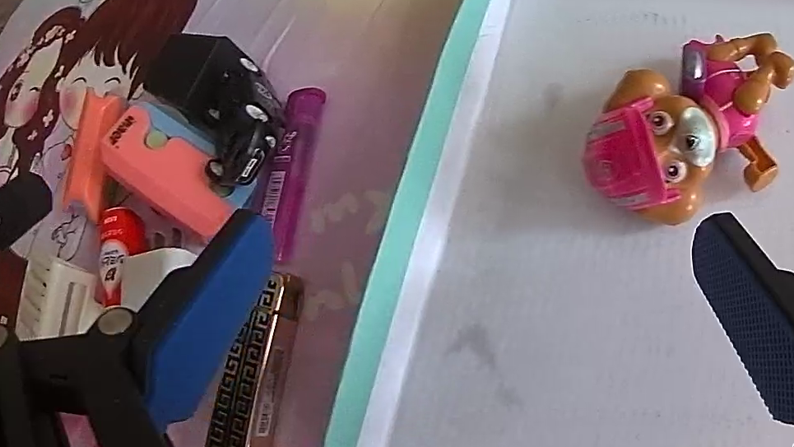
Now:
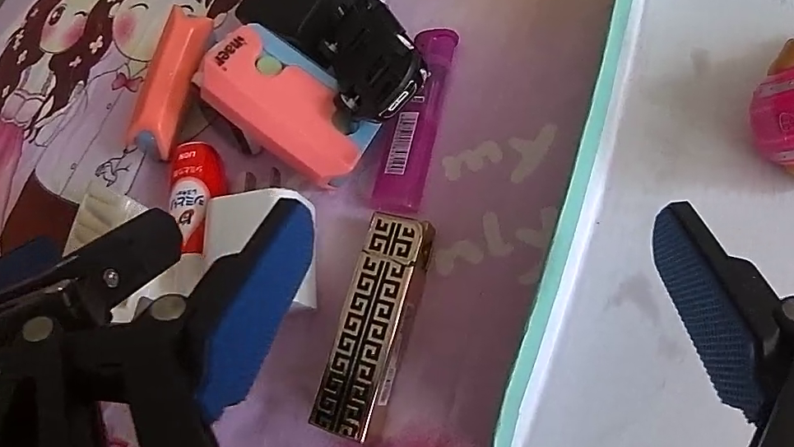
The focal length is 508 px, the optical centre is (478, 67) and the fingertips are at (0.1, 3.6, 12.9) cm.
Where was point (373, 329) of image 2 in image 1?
[247, 370]
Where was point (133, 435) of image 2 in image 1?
out of view
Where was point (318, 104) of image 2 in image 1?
[197, 171]
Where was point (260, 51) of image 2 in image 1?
[148, 127]
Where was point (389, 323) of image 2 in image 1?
[258, 364]
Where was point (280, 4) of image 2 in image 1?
[173, 77]
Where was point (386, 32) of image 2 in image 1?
[244, 101]
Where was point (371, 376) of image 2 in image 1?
[247, 411]
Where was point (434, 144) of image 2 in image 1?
[303, 199]
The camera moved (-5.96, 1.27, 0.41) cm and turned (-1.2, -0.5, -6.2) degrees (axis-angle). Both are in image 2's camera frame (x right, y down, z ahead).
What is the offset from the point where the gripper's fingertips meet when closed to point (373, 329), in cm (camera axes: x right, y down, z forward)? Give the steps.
Same point in image 1: (247, 370)
Lens distortion: too large to triangulate
Estimated depth ≈ 14.4 cm
Right of the camera ≈ -3.3 cm
Down from the camera ≈ 8.4 cm
Offset = (right, down, depth) - fingertips = (-3.3, 8.4, 14.4) - (0.1, 3.6, 12.9) = (-3.4, 4.8, 1.5) cm
Would closing now pinch that exact spot? no
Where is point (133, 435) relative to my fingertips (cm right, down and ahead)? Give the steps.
Same point in image 1: out of view, so can't triangulate
Estimated depth ≈ 12.9 cm
Right of the camera ≈ -14.2 cm
Down from the camera ≈ 15.1 cm
Offset = (right, down, depth) - fingertips = (-14.2, 15.1, 12.9) - (0.1, 3.6, 12.9) = (-14.3, 11.5, 0.0) cm
Would closing now pinch that exact spot? no
